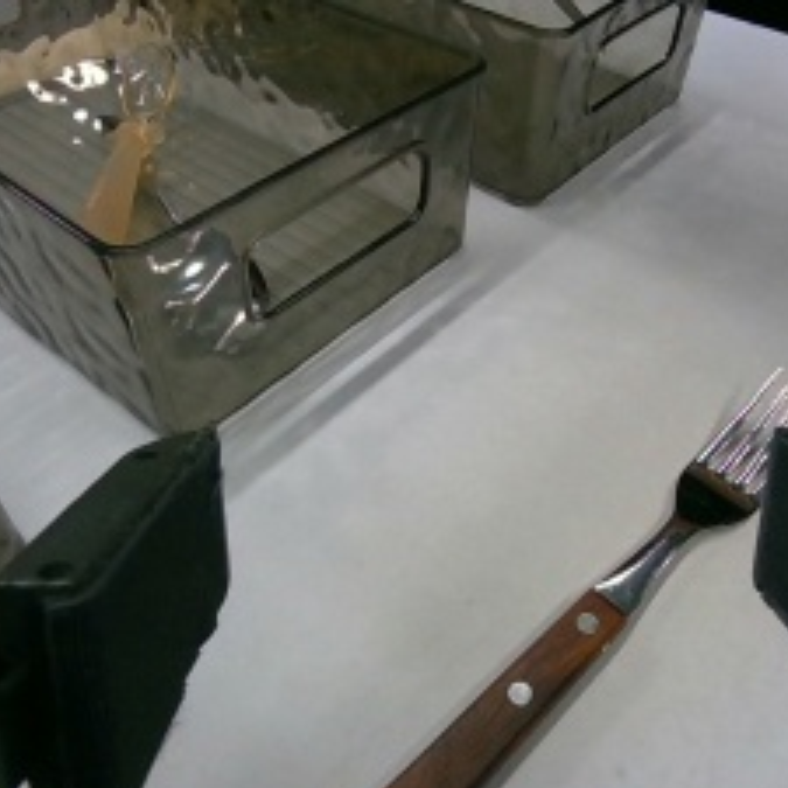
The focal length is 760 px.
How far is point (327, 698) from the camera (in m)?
0.19
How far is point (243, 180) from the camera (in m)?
0.34
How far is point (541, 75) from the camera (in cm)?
29.4
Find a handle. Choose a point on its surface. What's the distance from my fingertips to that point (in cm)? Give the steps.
Where the fingertips would meet: at (498, 471), depth ≈ 11.4 cm
Handle: at (436, 782), depth ≈ 17.0 cm
Ahead = object depth - fingertip depth = 17.0 - 11.4 = 5.6 cm
Right of the fingertips ≈ -0.9 cm
Down from the fingertips ≈ 7.4 cm
Distance = √(ahead² + right² + down²) = √(5.6² + (-0.9)² + 7.4²) = 9.3 cm
